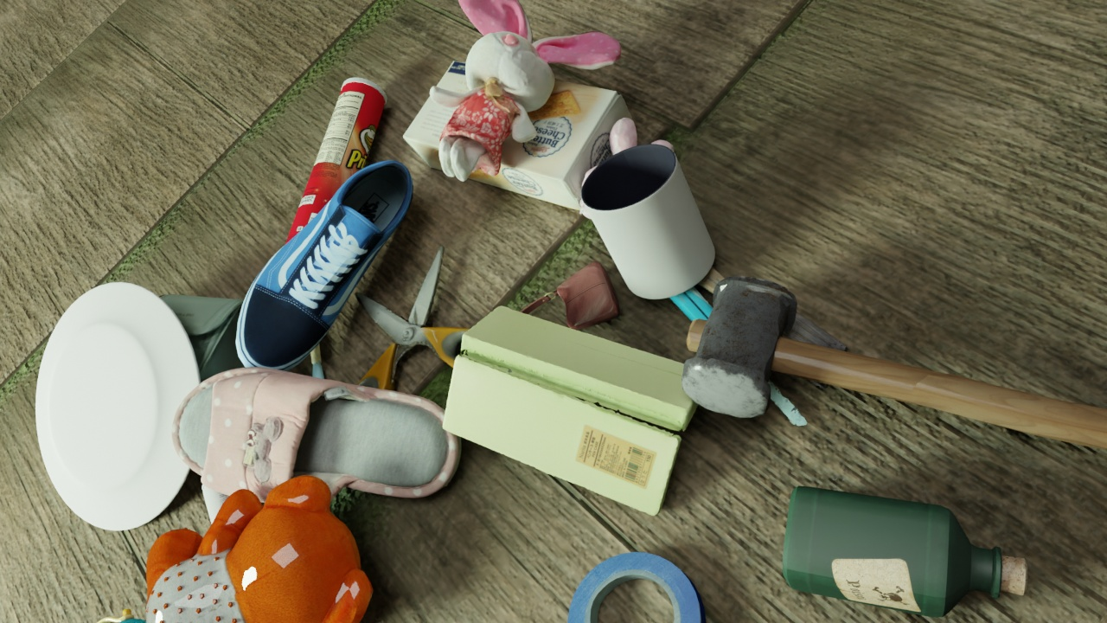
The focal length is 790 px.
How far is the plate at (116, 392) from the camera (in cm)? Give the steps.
Opposite edges: (127, 282), (99, 528)
True size parallel to the image plane ≈ 24.2 cm
Size in the image = √((127 − 99)² + (528 − 282)²) = 248 px
Depth = focal length × true size ÷ size in the image = 790 × 24.2 ÷ 248 = 77.1 cm
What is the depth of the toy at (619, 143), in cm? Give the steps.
Opposite edges: (580, 213), (667, 141)
True size parallel to the image plane ≈ 10.1 cm
Size in the image = √((667 − 580)² + (213 − 141)²) = 113 px
Depth = focal length × true size ÷ size in the image = 790 × 10.1 ÷ 113 = 70.6 cm
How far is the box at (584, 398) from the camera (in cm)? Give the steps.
Opposite edges: (452, 364), (679, 445)
True size parallel to the image plane ≈ 18.4 cm
Size in the image = √((679 − 452)² + (445 − 364)²) = 241 px
Depth = focal length × true size ÷ size in the image = 790 × 18.4 ÷ 241 = 60.3 cm
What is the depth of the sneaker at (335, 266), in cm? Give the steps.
Opposite edges: (387, 161), (251, 366)
True size parallel to the image plane ≈ 23.1 cm
Size in the image = √((387 − 251)² + (366 − 161)²) = 246 px
Depth = focal length × true size ÷ size in the image = 790 × 23.1 ÷ 246 = 74.2 cm
